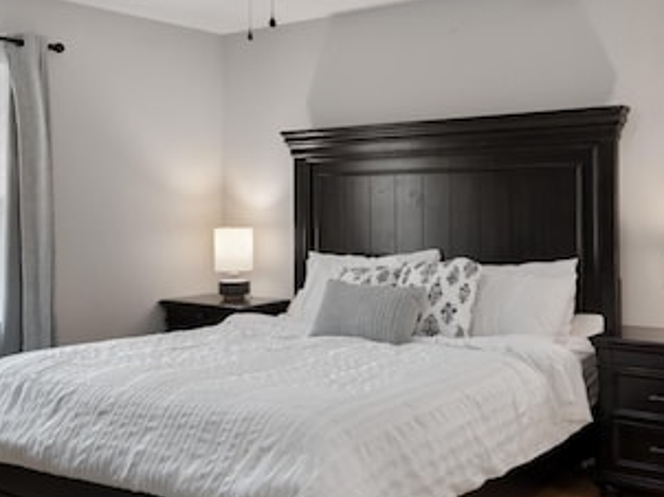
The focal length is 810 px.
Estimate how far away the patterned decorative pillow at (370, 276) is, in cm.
432.0
